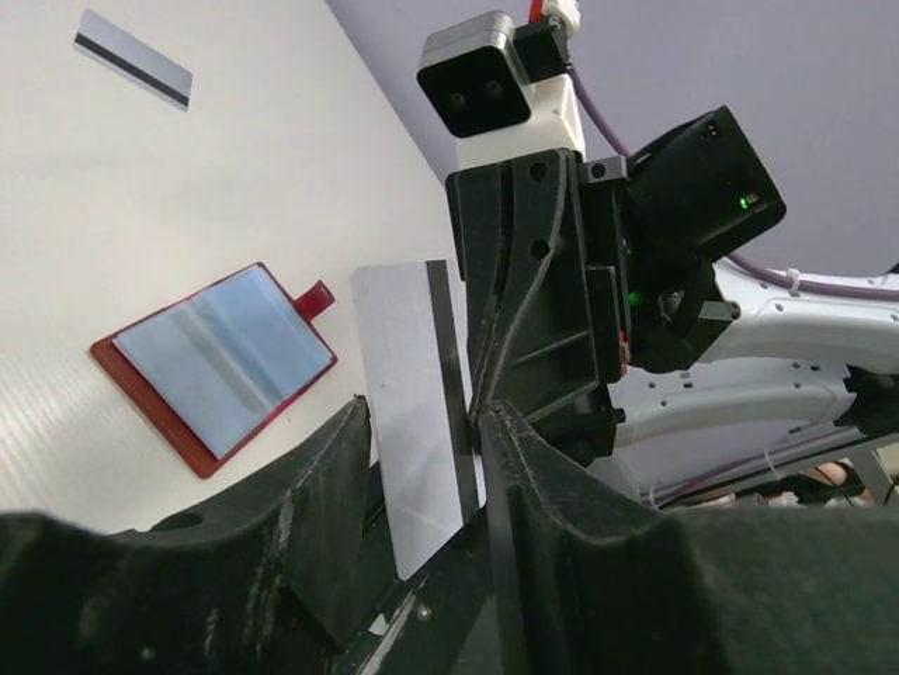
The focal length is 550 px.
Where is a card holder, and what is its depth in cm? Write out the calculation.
Pixel: (211, 366)
Opposite edges: (187, 297), (284, 407)
Span in pixels = sqrt((284 - 187)^2 + (407 - 297)^2) = 147 px
True span ≈ 10.0 cm
Depth = focal length * true span / span in pixels = 550 * 10.0 / 147 = 37.4 cm
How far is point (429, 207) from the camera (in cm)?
71.3
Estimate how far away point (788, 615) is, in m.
0.030
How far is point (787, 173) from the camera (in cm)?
63.9
